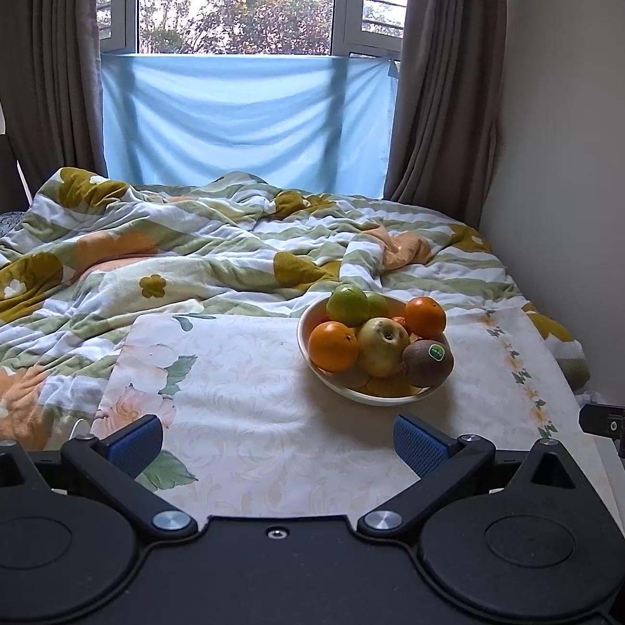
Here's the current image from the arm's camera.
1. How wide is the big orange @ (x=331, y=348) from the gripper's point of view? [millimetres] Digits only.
54
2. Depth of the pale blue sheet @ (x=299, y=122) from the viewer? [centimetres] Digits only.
134.0
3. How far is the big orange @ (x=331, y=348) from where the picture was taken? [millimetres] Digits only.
370
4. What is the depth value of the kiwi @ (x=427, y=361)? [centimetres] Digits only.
35.3
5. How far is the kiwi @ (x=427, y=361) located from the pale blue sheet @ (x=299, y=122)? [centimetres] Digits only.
136.2
